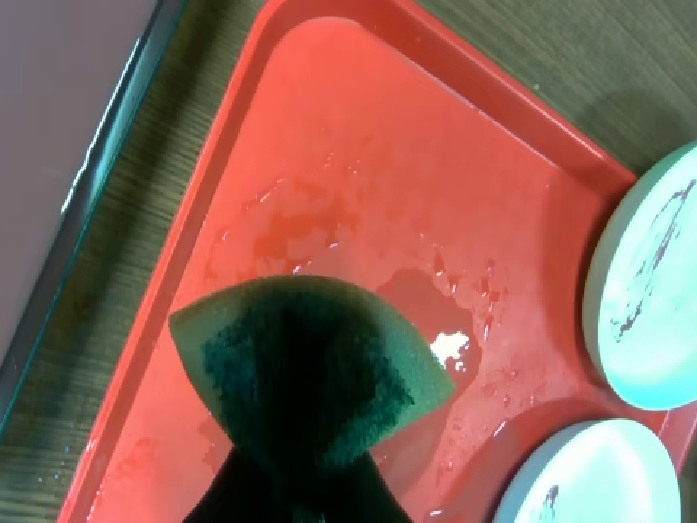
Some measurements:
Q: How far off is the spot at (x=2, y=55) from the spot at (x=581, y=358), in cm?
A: 34.2cm
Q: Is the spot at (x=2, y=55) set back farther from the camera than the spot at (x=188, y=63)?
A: nope
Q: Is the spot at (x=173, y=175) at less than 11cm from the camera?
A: nope
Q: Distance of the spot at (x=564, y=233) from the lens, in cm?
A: 29.2cm
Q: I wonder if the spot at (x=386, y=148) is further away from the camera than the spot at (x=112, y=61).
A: yep
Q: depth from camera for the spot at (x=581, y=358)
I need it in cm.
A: 31.8cm
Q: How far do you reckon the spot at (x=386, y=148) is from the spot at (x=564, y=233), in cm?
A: 13.3cm
